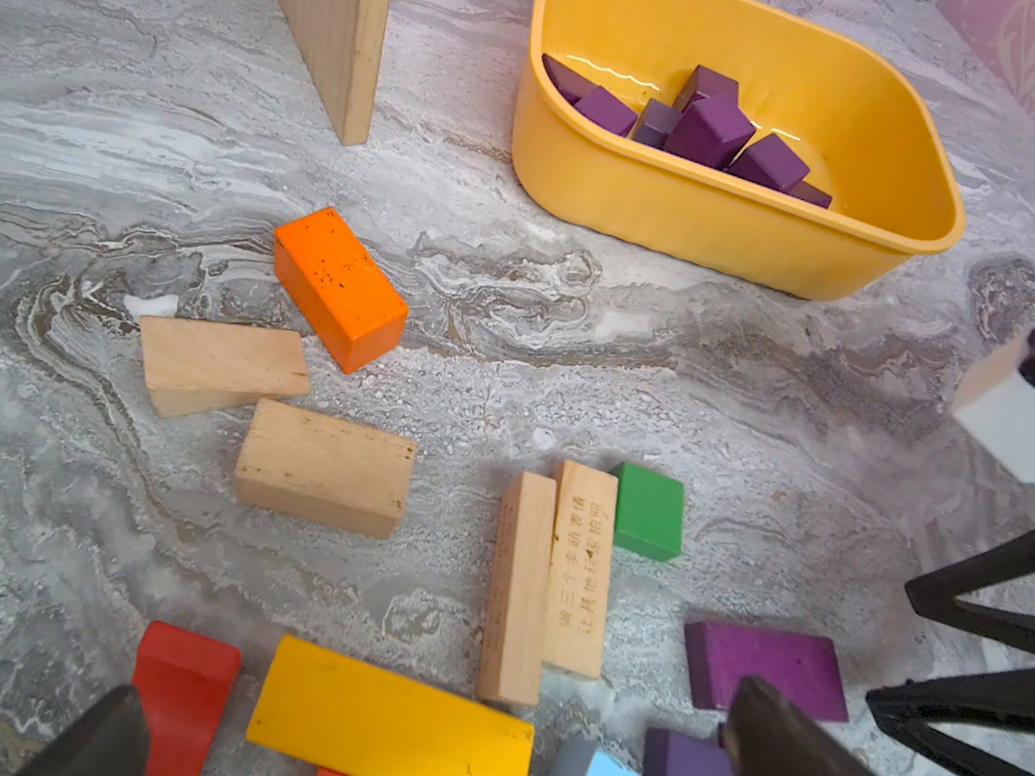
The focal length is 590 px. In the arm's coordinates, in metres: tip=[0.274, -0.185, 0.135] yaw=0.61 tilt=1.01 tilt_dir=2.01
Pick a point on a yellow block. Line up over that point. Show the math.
Yellow block: pixel (387, 730)
Going straight down, the gripper lands at: (350, 720)
Gap right in the image ≈ 0.012 m
Gap up in the image ≈ -0.002 m
Image right, in the arm's axes = (cos(yaw), sin(yaw)) = (cos(0.61), sin(0.61)) = (0.820, 0.573)
Image up, in the arm's axes = (-sin(yaw), cos(yaw)) = (-0.573, 0.820)
Move = gap right × image right + gap up × image up = 0.012 × (0.820, 0.573) + (-0.002) × (-0.573, 0.820) = (0.011, 0.005) m
New position = tip + move = (0.274, -0.185) + (0.011, 0.005) = (0.285, -0.180) m
Distance to move = √(0.011² + 0.005²) = 0.012 m
Lined up before the move (within 0.02 m)? 0.012 < 0.02, so yes
